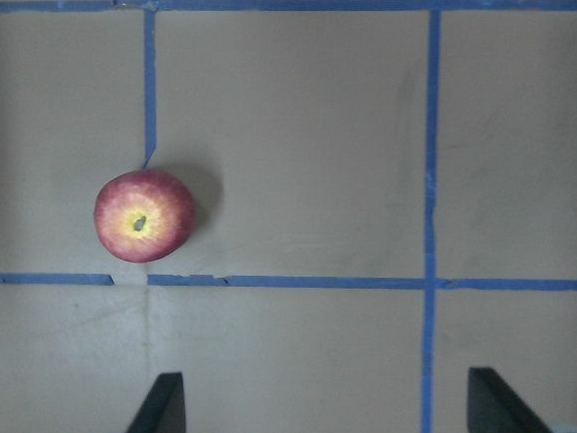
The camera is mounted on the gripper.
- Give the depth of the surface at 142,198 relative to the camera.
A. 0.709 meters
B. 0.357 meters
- B.
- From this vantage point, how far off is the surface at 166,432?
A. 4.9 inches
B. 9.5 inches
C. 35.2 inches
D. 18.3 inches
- A.
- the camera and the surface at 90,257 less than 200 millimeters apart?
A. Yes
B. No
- B.
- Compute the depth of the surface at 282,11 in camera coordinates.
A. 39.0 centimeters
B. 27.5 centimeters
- A.
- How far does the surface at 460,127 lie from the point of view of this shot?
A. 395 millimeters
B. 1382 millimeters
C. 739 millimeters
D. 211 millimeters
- A.
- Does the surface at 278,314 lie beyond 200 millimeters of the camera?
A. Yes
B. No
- A.
